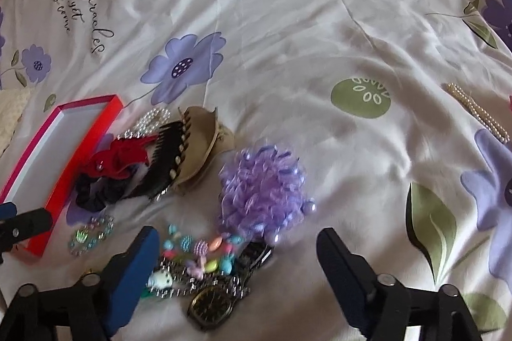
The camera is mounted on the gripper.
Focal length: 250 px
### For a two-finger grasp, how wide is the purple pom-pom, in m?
about 0.066 m

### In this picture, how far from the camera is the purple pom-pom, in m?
about 0.175 m

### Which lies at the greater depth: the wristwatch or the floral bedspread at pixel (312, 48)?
the floral bedspread

